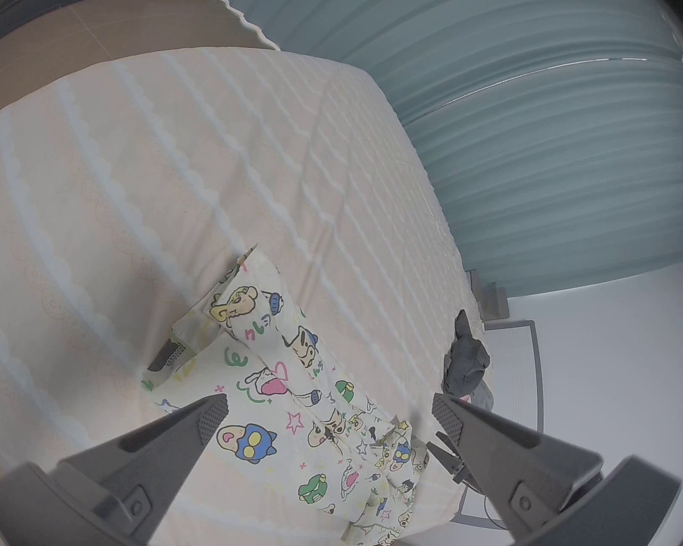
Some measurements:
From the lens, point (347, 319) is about 33.3 cm away.
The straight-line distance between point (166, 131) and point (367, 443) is 47.6 cm.
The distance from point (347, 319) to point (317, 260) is 10.3 cm.
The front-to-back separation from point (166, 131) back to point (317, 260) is 13.6 cm.
